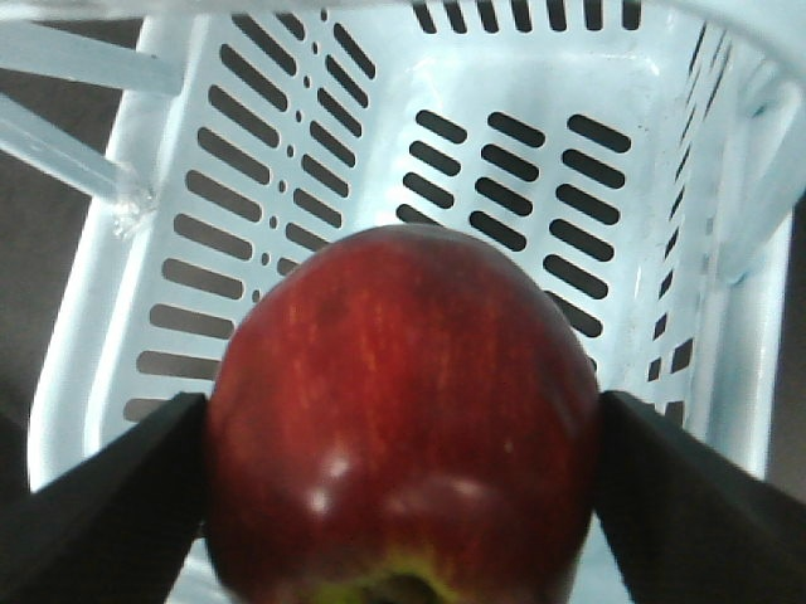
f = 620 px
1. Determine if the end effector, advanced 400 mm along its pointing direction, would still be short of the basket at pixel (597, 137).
no
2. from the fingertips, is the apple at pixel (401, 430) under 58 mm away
yes
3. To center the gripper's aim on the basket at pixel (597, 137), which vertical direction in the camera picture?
Shift up, then it points at the basket at pixel (597, 137).
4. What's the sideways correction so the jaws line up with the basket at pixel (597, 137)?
About 96 mm to the right, I think.
